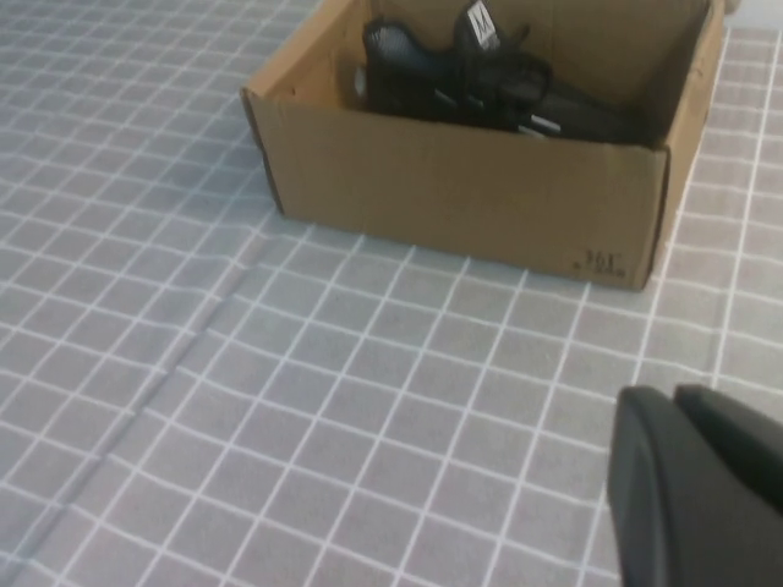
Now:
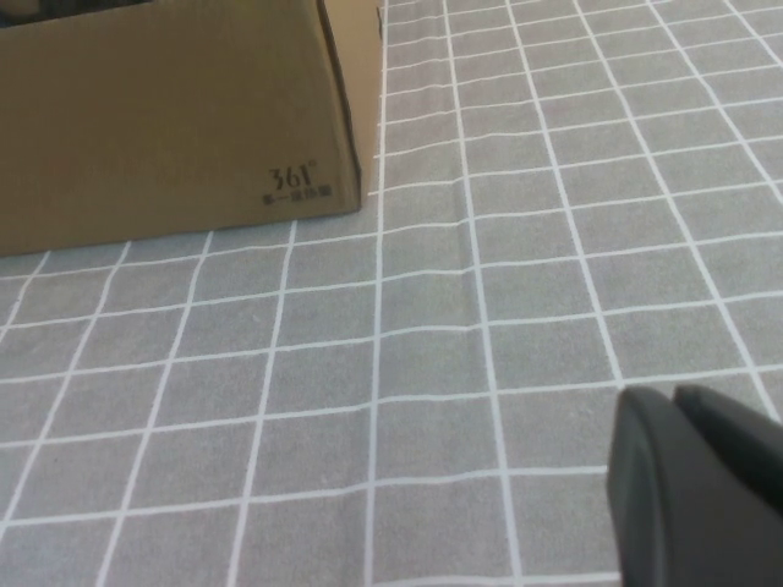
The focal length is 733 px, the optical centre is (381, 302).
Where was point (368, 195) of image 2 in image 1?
[651, 279]
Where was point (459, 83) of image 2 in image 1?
[754, 193]
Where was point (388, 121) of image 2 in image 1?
[685, 212]
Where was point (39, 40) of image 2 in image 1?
[470, 143]
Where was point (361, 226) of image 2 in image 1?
[638, 306]
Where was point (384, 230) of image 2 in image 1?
[655, 316]
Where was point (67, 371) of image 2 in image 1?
[421, 347]
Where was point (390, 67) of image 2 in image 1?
[701, 154]
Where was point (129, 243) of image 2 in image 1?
[468, 259]
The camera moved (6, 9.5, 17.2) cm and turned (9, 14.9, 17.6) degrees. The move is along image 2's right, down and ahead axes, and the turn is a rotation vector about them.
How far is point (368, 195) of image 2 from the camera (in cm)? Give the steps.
In image 1: (651, 279)
Lens distortion: small
Without the rotation = (651, 279) rotated by (-9, -14.9, -17.6) degrees = (451, 343)
Shift in y = 343 - 195 = 148 px
Pixels from centre = 343 - 302 = 41 px
Depth = (focal length × move down - pixels from centre × move ahead) / shift = (733 × 9.5 - 41 × 17.2) / 148 = (6963.5 - 705.2) / 148 = 6258.3 / 148 = 42.3 cm
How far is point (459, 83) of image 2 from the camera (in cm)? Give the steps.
In image 1: (754, 193)
Lens distortion: small
Without the rotation = (754, 193) rotated by (-9, -14.9, -17.6) degrees = (508, 243)
Shift in y = 243 - 83 = 160 px
Pixels from centre = 243 - 302 = -59 px
Depth = (focal length × move down - pixels from centre × move ahead) / shift = (733 × 9.5 - (-59) × 17.2) / 160 = (6963.5 - (-1014.8)) / 160 = 7978.3 / 160 = 49.9 cm
